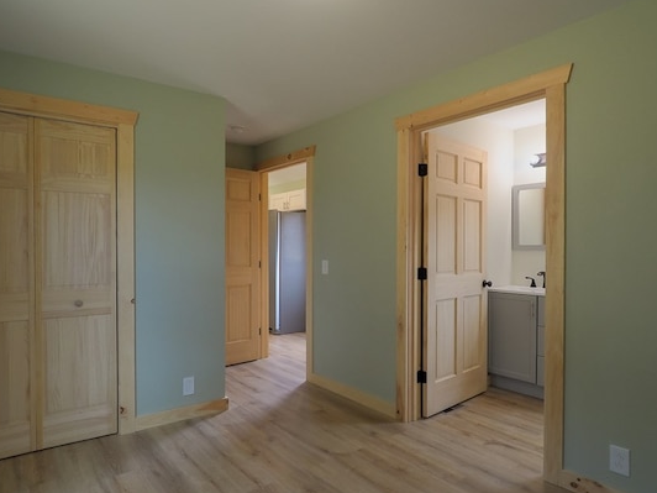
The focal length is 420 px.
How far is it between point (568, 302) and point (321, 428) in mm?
1770

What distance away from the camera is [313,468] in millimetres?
2386

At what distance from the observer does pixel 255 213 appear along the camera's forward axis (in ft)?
15.1

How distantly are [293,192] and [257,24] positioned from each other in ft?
14.4

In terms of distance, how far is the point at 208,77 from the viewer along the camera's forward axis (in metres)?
2.81

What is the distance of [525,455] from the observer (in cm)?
260

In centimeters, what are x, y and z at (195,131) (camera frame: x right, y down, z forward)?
(-99, -86, 310)

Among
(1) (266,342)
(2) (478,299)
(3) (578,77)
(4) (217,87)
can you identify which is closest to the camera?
(3) (578,77)

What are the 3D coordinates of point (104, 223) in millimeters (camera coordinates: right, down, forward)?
(-1481, -154, 2709)

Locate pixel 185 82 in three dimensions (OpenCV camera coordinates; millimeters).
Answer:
(-997, -1143, 2899)

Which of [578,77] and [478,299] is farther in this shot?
[478,299]

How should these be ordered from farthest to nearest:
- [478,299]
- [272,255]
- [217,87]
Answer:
[272,255] > [478,299] > [217,87]

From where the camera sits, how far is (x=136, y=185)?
2.83m

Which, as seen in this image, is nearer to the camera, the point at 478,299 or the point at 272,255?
the point at 478,299

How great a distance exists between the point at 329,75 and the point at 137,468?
105 inches

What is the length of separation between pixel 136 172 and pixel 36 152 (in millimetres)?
578

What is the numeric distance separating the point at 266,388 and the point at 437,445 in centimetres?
162

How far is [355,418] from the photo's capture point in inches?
123

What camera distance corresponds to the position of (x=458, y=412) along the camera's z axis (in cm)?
326

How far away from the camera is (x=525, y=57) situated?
95.1 inches

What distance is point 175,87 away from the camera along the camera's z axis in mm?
2990

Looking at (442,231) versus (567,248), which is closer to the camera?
(567,248)

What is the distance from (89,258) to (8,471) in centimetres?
127
